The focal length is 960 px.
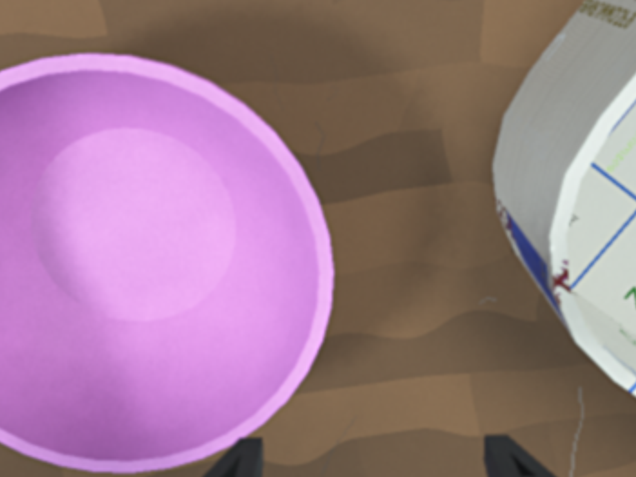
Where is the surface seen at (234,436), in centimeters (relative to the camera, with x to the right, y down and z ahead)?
(-1.9, 4.6, 22.3)

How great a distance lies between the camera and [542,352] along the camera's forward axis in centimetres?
26.4

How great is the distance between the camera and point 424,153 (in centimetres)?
24.4

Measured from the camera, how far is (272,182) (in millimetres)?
226

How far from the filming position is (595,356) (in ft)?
0.66

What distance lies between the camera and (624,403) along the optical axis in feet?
0.89

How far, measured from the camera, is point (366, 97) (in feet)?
0.78

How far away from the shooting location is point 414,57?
0.775ft

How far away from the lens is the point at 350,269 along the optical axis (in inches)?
9.98
